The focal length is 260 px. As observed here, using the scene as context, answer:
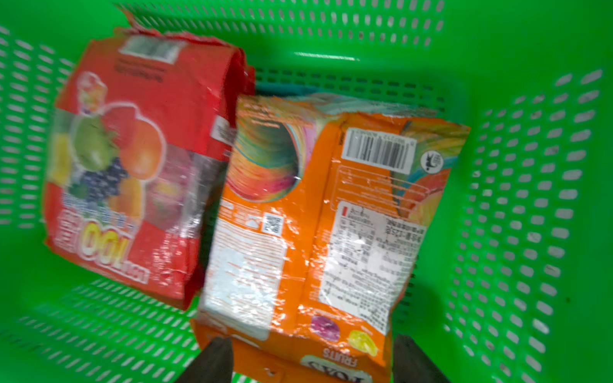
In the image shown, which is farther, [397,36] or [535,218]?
[397,36]

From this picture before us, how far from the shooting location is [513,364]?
111 mm

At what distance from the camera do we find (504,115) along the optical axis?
0.481 feet

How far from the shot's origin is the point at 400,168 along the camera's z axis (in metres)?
0.141

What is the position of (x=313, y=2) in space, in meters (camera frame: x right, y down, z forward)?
(0.005, -0.109, 0.164)

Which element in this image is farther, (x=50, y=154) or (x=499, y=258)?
(x=50, y=154)

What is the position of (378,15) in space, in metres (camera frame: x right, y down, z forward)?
(0.044, -0.100, 0.161)

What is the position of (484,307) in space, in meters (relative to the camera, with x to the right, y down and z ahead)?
(0.096, 0.058, 0.135)

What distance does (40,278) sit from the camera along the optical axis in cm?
19.7

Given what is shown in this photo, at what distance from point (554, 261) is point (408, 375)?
7.8 centimetres

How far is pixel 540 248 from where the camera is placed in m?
0.109

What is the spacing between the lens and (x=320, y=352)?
154 millimetres

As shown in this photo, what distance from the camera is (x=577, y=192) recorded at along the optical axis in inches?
3.87

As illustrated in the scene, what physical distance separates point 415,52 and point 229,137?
135mm

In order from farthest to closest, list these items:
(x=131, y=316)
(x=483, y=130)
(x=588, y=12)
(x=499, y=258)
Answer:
(x=131, y=316) → (x=483, y=130) → (x=499, y=258) → (x=588, y=12)

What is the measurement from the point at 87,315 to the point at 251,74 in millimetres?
192

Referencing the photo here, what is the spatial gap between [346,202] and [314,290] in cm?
5.4

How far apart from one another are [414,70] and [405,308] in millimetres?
160

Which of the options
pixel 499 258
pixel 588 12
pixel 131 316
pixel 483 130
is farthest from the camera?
pixel 131 316

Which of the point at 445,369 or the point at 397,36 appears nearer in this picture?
the point at 445,369

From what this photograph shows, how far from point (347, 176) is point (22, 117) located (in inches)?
9.64

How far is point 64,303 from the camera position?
18.8cm

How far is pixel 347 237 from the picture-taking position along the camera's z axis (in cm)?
15.1
